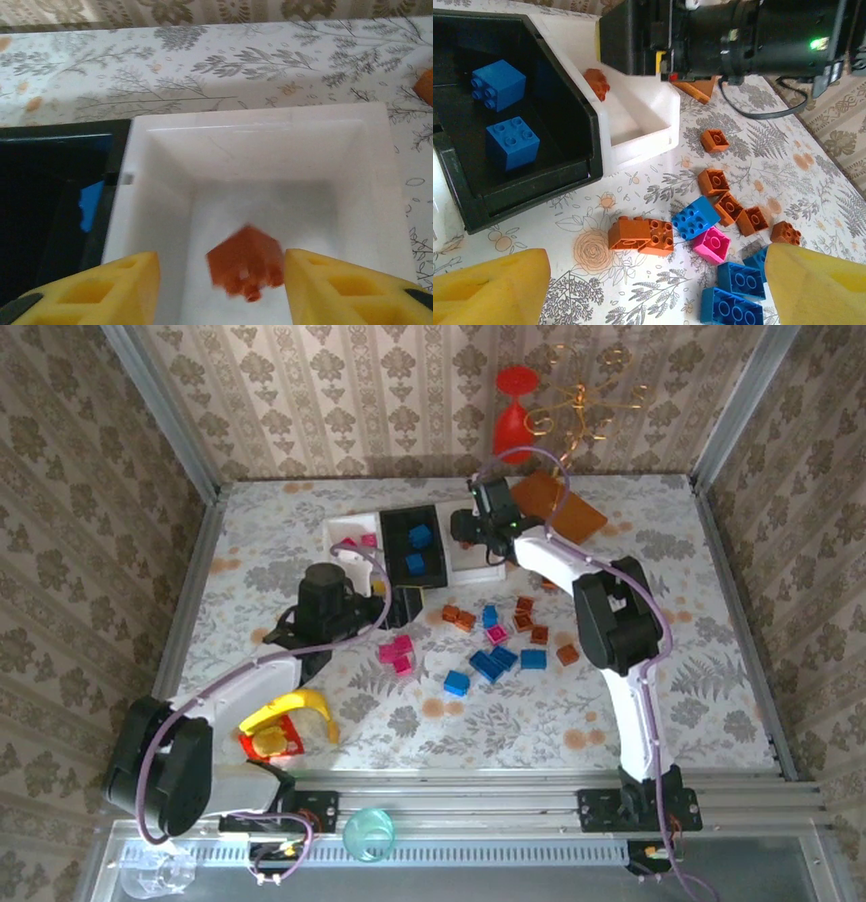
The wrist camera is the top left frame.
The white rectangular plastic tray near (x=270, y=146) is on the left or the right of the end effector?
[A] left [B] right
[B] right
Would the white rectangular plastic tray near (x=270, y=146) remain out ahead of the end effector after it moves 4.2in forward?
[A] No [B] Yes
[A] No
